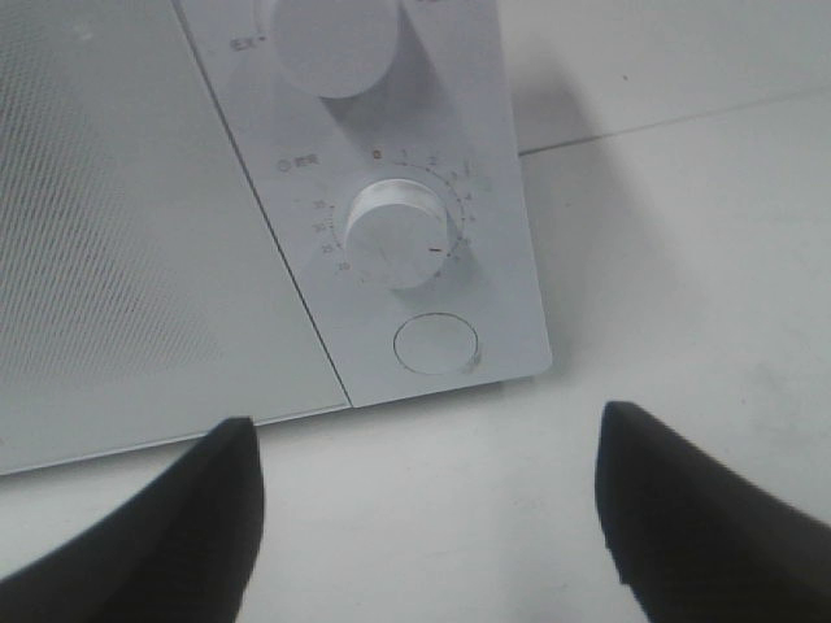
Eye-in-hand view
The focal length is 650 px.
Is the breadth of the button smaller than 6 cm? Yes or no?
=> yes
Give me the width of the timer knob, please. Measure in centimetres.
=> I'd put it at 3.7 cm.
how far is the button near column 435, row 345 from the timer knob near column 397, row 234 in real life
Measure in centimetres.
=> Best guess: 6.8 cm.
